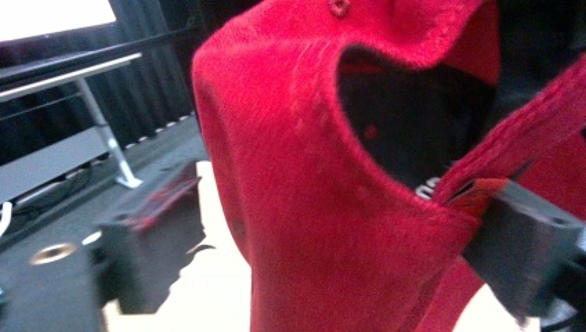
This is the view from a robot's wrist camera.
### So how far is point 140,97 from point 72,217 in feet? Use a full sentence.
As the crow flies, point 140,97 to point 72,217 is 3.2 feet.

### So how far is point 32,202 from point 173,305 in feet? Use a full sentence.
As the crow flies, point 32,202 to point 173,305 is 6.3 feet.

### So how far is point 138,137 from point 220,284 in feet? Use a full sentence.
As the crow flies, point 138,137 to point 220,284 is 7.1 feet.

